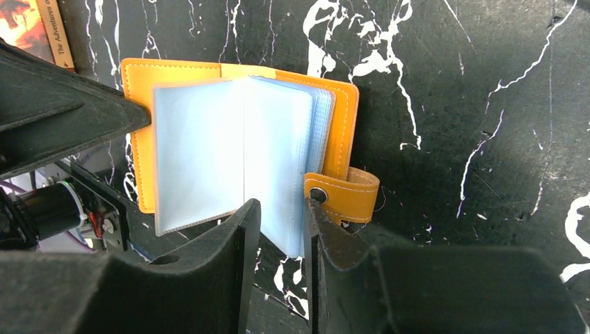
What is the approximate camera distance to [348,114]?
0.454 feet

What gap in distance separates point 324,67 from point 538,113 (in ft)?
0.32

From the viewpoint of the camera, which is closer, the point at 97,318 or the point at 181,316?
the point at 97,318

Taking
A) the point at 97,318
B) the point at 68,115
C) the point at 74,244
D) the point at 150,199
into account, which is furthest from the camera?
the point at 74,244

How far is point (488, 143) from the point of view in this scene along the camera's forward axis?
132mm

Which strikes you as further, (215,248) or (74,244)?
(74,244)

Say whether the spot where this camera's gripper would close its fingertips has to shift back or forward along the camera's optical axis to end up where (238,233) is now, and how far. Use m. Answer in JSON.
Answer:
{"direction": "back", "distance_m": 0.051}

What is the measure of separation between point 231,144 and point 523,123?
5.57 inches

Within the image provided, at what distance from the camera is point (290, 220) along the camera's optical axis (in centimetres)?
16.0

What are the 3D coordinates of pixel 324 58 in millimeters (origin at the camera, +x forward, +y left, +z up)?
(161, -16, 59)

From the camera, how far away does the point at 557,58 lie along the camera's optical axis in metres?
0.11

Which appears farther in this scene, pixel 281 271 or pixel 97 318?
pixel 281 271

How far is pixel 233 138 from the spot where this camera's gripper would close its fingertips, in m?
0.05

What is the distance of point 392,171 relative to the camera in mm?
160

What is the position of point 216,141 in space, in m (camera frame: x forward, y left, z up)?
(0.171, 0.045, 0.016)

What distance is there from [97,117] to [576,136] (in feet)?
0.76

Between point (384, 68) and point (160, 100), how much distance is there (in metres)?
0.11

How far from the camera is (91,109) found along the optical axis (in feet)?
0.56

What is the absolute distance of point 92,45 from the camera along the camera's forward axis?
27.9cm

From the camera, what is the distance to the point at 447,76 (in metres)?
0.13

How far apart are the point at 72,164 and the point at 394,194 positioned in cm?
43.1

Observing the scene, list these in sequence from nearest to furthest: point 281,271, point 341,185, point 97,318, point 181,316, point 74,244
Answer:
1. point 97,318
2. point 181,316
3. point 341,185
4. point 281,271
5. point 74,244

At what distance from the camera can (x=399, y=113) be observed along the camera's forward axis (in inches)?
5.84

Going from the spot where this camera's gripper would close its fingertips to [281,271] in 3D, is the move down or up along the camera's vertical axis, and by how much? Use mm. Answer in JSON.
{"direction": "down", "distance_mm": 61}

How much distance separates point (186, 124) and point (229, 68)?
47 millimetres

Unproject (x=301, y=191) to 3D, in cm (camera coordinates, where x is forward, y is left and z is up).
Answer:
(15.3, -0.3, -1.1)

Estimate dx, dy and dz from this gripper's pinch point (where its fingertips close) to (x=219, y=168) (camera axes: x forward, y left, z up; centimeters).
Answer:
(2.8, 3.7, 1.8)
